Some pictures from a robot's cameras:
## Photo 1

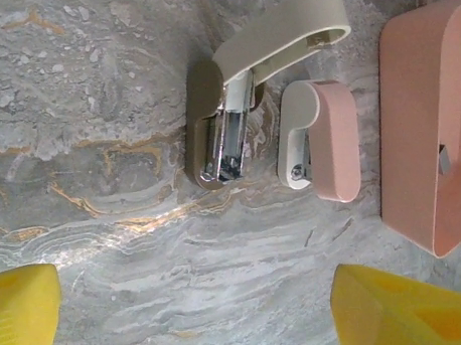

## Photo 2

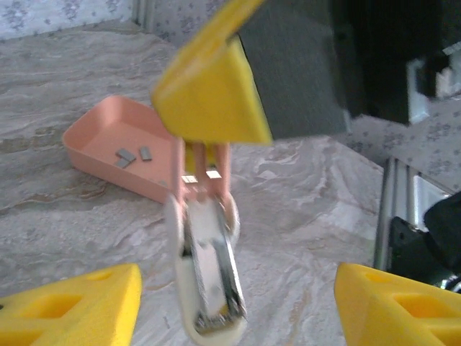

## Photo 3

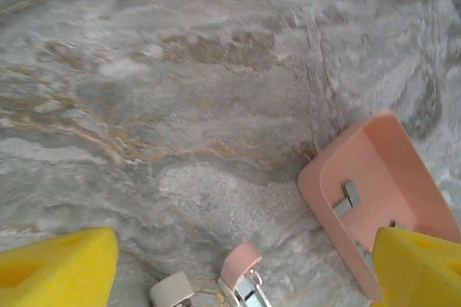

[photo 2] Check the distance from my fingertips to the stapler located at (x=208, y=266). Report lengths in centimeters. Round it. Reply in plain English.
The stapler located at (x=208, y=266) lies roughly 3 centimeters from the fingertips.

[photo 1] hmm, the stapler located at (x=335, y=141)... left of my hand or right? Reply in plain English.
Aligning the TCP with the stapler located at (x=335, y=141) requires a shift to the right.

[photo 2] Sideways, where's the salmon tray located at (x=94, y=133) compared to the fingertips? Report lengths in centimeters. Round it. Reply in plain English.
Seen from the wrist camera, the salmon tray located at (x=94, y=133) is offset from the fingertips by 21 centimeters left.

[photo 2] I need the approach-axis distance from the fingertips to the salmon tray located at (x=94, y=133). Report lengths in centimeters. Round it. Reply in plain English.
Moving straight along its axis, the tool tip reaches the level of the salmon tray located at (x=94, y=133) after 32 centimeters.

